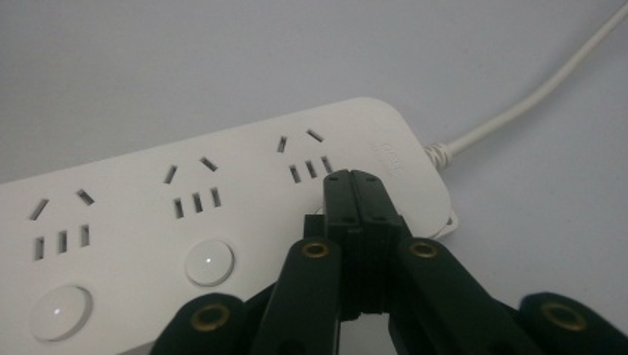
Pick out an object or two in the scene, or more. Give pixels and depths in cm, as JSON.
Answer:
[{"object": "power strip", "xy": [150, 222], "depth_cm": 11.3}]

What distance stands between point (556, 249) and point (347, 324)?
107 millimetres

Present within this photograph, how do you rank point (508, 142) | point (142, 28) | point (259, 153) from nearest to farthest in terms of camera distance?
point (259, 153)
point (508, 142)
point (142, 28)

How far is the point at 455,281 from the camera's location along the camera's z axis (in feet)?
0.20

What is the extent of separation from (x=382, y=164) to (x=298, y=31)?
128 millimetres

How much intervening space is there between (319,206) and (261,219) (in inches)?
0.85

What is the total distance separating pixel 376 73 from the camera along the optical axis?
7.75 inches

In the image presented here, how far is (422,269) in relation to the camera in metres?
0.07

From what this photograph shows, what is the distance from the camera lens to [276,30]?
0.21 meters

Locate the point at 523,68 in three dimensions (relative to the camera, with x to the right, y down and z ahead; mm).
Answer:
(138, -72, 208)

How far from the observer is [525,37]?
224 millimetres

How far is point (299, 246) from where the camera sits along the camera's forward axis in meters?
0.07

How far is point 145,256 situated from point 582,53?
275mm

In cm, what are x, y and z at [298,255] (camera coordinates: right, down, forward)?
(-0.3, 1.7, 7.1)

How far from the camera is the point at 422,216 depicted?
0.390 ft

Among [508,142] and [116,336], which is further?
[508,142]

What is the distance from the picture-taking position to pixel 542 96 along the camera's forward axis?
0.18 m

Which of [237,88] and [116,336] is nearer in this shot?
[116,336]
